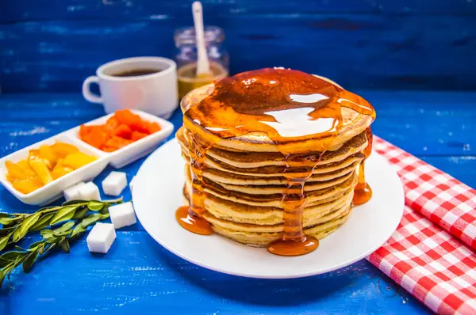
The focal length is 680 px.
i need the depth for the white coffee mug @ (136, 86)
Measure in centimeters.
The depth is 72.1 centimeters.

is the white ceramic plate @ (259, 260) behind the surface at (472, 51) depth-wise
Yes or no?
No.

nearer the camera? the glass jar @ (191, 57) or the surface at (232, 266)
The surface at (232, 266), I think.

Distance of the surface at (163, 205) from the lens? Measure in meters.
About 0.560 meters.

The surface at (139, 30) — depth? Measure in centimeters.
Roughly 79.5 centimeters.

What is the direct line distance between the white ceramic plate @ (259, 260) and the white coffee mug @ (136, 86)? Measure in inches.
Approximately 11.4 inches.

